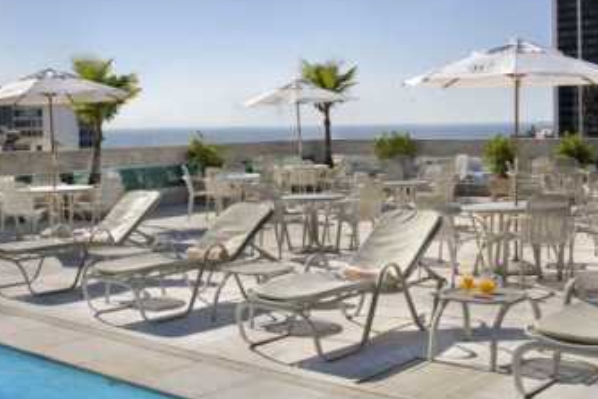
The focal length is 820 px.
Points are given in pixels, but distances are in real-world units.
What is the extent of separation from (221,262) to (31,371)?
2001mm

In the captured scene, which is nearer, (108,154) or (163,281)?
(163,281)

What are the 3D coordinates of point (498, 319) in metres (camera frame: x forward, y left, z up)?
(5.25, -1.27, -0.76)

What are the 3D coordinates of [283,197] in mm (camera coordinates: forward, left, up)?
(10082, 183, 30)

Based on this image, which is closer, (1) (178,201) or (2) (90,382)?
(2) (90,382)

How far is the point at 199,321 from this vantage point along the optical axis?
682cm

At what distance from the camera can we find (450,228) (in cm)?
868

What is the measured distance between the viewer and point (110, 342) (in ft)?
20.2

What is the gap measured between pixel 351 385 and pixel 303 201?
483 centimetres

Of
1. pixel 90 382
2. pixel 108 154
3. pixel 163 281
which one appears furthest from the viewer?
pixel 108 154

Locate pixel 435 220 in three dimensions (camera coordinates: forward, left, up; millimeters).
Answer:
(6417, -1068, -163)

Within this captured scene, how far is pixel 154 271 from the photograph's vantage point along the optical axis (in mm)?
6930

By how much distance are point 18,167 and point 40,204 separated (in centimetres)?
85

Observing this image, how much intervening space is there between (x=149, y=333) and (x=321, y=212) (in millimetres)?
4835

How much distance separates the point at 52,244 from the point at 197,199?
27.6 feet

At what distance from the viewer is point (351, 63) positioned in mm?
18237

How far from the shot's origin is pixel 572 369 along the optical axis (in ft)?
17.1

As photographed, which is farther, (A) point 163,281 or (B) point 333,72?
(B) point 333,72

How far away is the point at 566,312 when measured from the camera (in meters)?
4.76

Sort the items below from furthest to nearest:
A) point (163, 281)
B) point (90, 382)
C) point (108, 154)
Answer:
point (108, 154) → point (163, 281) → point (90, 382)

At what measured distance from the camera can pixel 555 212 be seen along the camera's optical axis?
7358mm

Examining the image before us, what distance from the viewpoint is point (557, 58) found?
8.60 meters

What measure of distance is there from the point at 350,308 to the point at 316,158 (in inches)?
458
